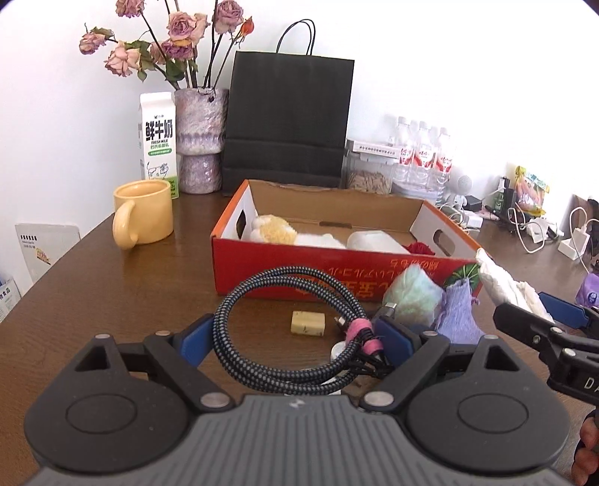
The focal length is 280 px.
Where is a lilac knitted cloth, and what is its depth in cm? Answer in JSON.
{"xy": [459, 312], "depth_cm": 24.3}
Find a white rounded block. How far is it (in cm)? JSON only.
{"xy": [374, 241], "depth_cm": 35.3}
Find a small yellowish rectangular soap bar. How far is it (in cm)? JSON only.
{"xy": [308, 322], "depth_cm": 25.5}
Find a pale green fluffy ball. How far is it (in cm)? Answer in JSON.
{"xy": [414, 299], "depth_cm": 23.0}
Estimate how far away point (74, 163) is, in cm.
62.0
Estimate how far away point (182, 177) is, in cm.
58.5
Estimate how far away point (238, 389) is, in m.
0.192
